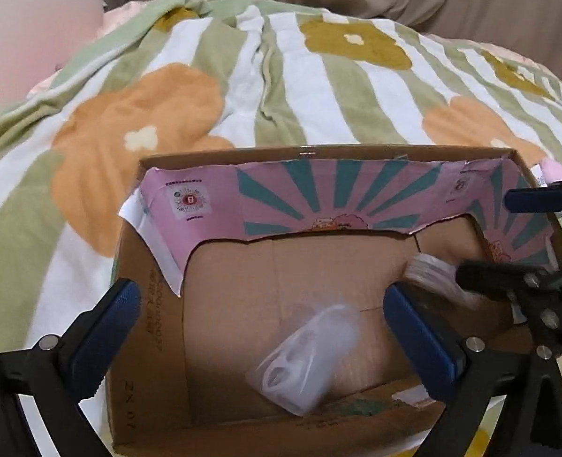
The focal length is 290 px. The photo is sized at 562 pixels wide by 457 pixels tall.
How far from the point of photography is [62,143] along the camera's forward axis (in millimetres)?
251

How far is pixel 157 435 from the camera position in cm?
11.8

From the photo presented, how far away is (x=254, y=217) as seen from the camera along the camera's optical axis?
0.220m

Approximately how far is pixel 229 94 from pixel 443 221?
1.062 feet

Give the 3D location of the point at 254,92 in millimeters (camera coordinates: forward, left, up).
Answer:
(403, 39, 206)

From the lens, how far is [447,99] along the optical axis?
413mm

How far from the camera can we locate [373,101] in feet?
1.302

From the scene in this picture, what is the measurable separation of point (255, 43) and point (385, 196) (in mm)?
379

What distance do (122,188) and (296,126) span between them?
22.1 cm

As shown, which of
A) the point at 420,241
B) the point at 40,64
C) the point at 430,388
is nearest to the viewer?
the point at 430,388

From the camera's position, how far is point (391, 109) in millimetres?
393

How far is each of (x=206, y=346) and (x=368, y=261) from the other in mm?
152

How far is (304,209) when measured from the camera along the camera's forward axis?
221 millimetres

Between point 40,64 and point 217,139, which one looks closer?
point 217,139

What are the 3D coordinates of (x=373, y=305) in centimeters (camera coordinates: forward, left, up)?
(22.5, -7.7, -6.5)

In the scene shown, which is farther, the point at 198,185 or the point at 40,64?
the point at 40,64

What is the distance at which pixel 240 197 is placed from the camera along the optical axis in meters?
0.201

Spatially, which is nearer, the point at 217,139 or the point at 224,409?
the point at 224,409

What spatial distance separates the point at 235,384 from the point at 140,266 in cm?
10.9

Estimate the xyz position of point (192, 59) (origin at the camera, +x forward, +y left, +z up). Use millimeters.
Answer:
(354, 128, 244)

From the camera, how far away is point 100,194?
0.752ft

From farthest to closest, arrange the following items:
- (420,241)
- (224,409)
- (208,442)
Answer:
(420,241)
(224,409)
(208,442)

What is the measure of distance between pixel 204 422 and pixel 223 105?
0.366 m
